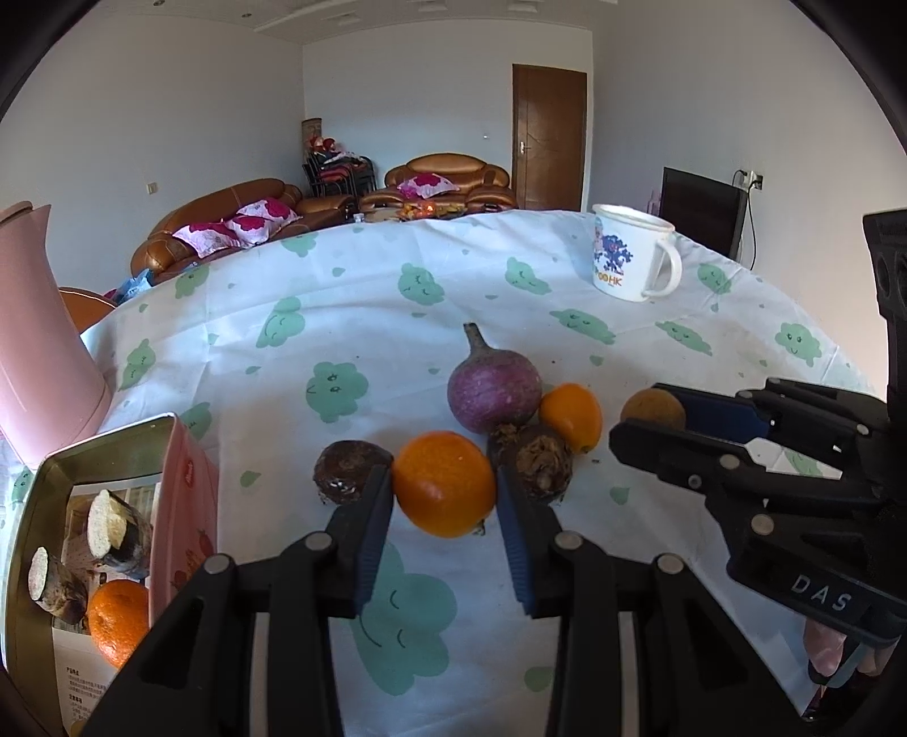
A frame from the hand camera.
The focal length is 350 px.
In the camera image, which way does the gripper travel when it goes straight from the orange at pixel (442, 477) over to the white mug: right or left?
right
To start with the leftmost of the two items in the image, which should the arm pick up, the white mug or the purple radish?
the purple radish
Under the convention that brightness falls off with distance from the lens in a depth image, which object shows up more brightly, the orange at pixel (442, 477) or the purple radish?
the orange
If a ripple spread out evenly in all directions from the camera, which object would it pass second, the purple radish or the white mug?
the white mug
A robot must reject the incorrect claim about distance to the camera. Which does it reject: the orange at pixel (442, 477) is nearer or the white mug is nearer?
the white mug is nearer
